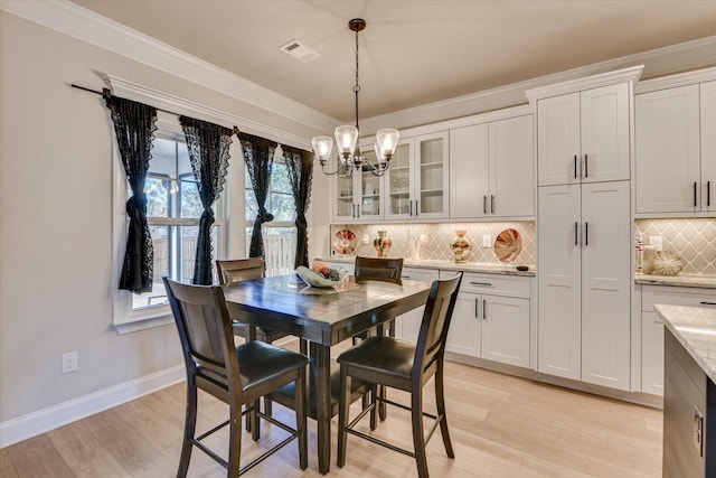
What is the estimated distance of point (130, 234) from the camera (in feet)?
8.39

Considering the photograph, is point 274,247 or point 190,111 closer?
point 190,111

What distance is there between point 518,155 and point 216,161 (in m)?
2.82

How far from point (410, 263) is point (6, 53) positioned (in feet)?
11.4

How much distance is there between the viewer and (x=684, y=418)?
3.78 feet

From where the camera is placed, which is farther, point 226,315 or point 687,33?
point 687,33

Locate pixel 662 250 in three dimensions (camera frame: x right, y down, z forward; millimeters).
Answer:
(2543, 93, 2834)

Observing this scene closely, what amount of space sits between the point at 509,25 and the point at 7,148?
11.2ft

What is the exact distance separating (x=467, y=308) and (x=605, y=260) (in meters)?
1.19

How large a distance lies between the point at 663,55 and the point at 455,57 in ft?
5.63

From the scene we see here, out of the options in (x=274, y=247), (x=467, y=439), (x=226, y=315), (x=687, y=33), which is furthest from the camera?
(x=274, y=247)

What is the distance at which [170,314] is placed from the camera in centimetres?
287

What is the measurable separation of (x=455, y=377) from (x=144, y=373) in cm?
262

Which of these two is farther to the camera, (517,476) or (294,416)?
(294,416)

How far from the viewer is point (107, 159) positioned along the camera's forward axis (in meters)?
2.49

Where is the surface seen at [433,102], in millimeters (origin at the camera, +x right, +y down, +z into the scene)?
(875, -1581, 3936)

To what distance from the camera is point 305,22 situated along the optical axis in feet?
8.11

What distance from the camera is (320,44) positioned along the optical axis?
2.74 meters

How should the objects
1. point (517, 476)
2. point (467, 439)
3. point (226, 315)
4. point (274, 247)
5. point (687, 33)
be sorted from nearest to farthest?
point (226, 315) → point (517, 476) → point (467, 439) → point (687, 33) → point (274, 247)

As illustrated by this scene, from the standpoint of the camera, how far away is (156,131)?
9.23 feet

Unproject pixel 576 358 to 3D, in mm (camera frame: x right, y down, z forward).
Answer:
(1767, 967, 2744)

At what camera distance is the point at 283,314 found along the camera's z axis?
161 centimetres

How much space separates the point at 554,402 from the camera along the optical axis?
8.63 ft
